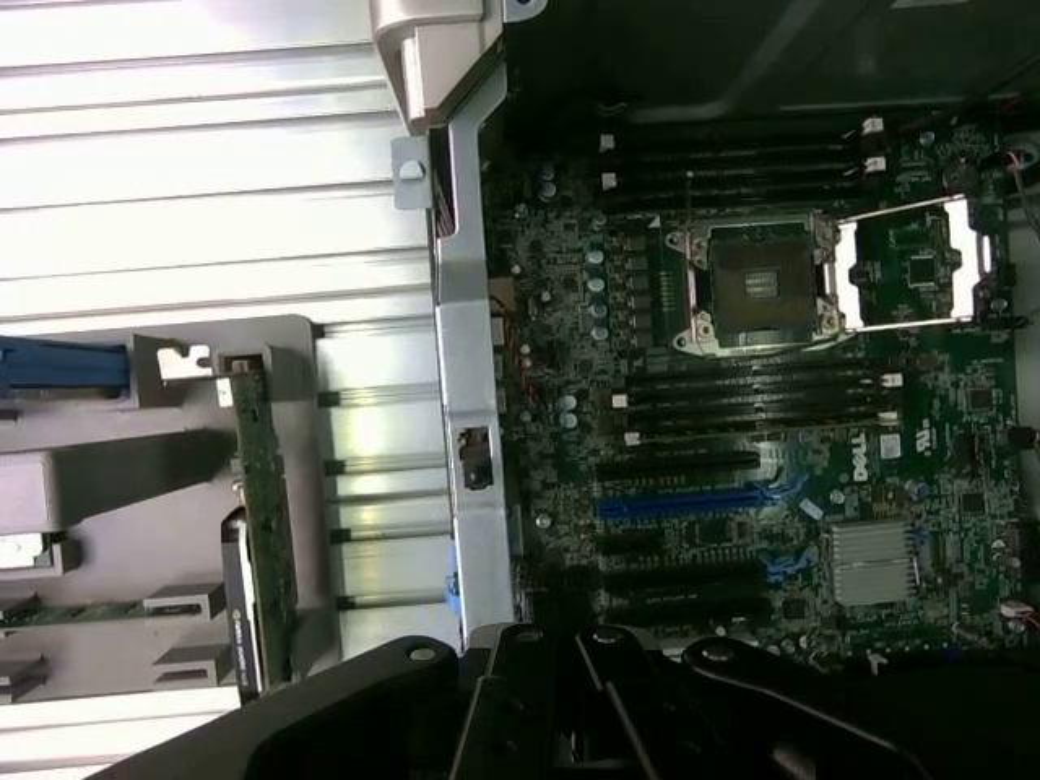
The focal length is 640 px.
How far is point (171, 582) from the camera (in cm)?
36.5
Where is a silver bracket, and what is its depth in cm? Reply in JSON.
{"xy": [410, 153], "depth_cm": 21.4}
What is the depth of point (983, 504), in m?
0.359
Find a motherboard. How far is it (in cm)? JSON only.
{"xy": [753, 337], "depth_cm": 35.1}
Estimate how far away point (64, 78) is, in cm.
36.6
